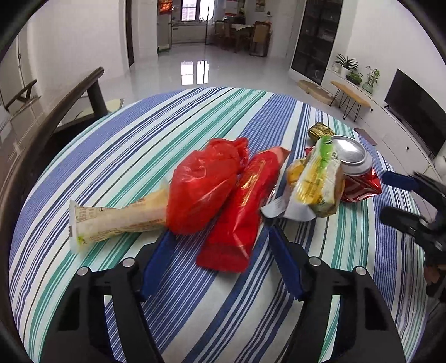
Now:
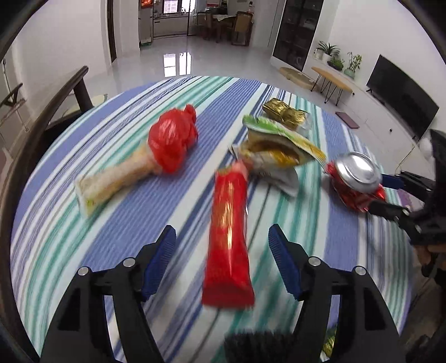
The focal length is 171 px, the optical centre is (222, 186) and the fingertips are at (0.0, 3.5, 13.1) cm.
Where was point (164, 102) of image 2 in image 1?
[192, 116]
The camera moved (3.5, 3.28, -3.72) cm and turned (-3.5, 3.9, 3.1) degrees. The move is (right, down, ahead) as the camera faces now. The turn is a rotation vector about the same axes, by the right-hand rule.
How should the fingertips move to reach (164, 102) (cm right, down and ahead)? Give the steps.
Match in image 1: (192, 116)
Lens distortion: too large to triangulate
Estimated depth ≈ 24.9 cm
Right of the camera ≈ -9.6 cm
Down from the camera ≈ -14.0 cm
From the fingertips = (right, down, depth) - fingertips = (-9.6, -14.0, 24.9) - (0.0, 3.5, 13.1) = (-9.6, -17.5, 11.8) cm
Is that point where the fingertips would close? no
